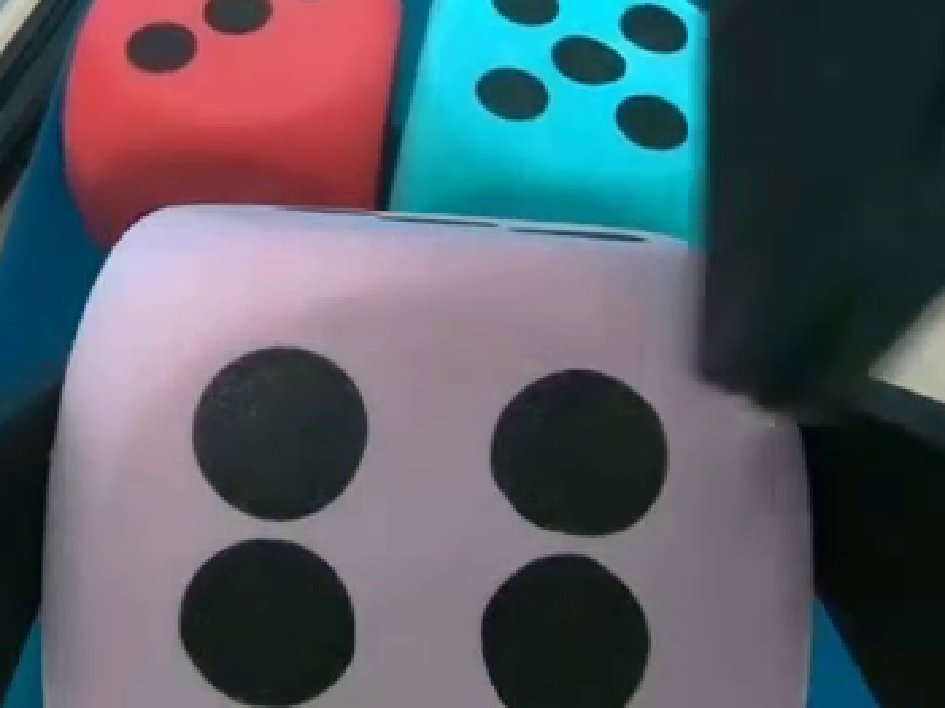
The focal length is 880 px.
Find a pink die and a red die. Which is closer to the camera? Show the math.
Pink die: pixel (417, 495), depth ≈ 8.2 cm
Red die: pixel (230, 71), depth ≈ 20.5 cm
Depths: 8.2 < 20.5
Closer to the camera: pink die
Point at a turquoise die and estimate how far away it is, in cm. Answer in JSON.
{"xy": [554, 101], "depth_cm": 20.4}
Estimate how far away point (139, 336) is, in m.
0.085
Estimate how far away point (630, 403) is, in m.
0.083
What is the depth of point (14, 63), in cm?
29.6
